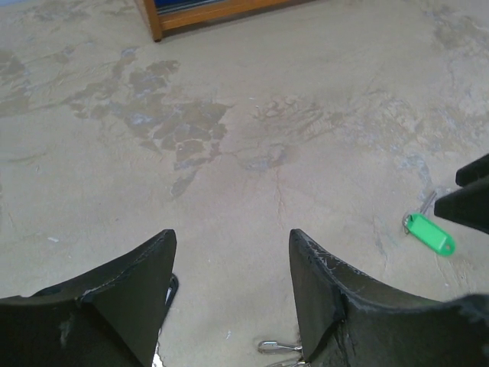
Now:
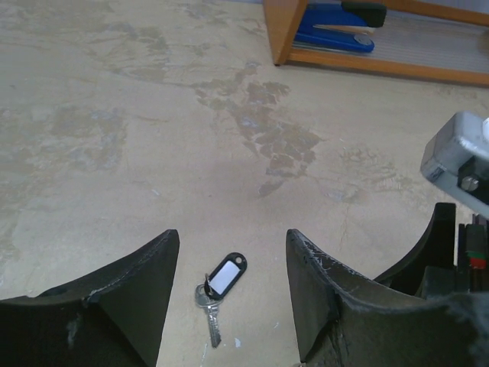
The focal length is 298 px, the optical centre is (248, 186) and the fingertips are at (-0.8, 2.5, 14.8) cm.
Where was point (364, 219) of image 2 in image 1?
[299, 177]
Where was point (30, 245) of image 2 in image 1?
out of view
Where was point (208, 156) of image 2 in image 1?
[104, 175]
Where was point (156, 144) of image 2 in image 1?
[39, 184]
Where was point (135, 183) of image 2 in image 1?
[26, 238]
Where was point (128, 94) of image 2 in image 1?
out of view
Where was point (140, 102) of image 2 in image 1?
[8, 142]
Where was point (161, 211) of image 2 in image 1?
[65, 258]
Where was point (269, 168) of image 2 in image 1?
[176, 162]
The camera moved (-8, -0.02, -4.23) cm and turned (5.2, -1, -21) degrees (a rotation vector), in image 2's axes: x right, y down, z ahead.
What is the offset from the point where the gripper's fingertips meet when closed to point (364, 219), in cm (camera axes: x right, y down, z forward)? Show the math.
Match in image 1: (299, 177)
Lens distortion: small
Corrected for the turn = (299, 177) rotated by (-5.2, 1, 21) degrees = (299, 223)
Shift in x = 299 - 364 = -65 px
Pixels from centre = 299 - 248 = 51 px
Depth = (focal length · move right - pixels from centre · move ahead) / shift = (298 · (-8) - 51 · (-4.23)) / (-65) = (-2384 - (-215.73)) / (-65) = -2168.27 / (-65) = 33.4 cm
Right of the camera ≈ 13.2 cm
Down from the camera ≈ 3.7 cm
From the fingertips = (right, down, depth) - fingertips = (13.2, 3.7, 33.4) - (-0.8, 2.5, 14.8) = (14.0, 1.2, 18.6) cm
Between the fingers? no
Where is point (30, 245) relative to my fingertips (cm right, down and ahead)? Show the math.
Match in image 1: out of view, so can't triangulate
Depth ≈ 24.9 cm
Right of the camera ≈ -18.5 cm
Down from the camera ≈ 5.0 cm
From the fingertips = (right, down, depth) - fingertips = (-18.5, 5.0, 24.9) - (-0.8, 2.5, 14.8) = (-17.7, 2.5, 10.1) cm
Between the fingers? no
